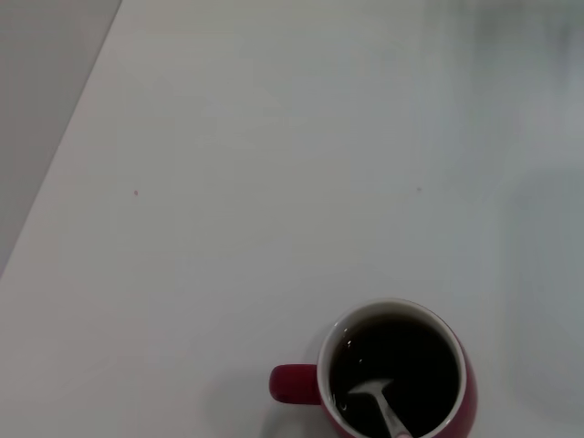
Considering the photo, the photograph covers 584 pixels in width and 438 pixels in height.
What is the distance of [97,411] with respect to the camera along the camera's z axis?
43.1cm

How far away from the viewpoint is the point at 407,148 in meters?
0.46

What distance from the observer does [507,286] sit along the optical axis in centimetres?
39.1

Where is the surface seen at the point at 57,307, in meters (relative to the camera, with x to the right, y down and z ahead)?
(-0.197, 0.075, 0.484)

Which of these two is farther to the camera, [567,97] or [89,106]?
[89,106]

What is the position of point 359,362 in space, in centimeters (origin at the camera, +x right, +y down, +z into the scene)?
(4.7, 9.1, 36.0)

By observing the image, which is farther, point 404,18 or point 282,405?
point 404,18

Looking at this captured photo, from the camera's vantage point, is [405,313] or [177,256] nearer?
[405,313]

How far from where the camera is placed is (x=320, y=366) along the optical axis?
31.6cm

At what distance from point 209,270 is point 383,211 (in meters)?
0.15

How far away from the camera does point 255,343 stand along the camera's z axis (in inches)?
16.57

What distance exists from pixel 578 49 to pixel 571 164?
0.11 meters

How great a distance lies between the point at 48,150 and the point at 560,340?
48.4cm

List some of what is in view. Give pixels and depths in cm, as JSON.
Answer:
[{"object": "red cup", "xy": [395, 377], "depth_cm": 36.3}]

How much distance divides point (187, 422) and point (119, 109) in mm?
328

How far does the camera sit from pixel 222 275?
45.5 cm

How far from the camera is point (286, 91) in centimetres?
52.7

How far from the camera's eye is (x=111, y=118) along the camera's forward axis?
22.56 inches
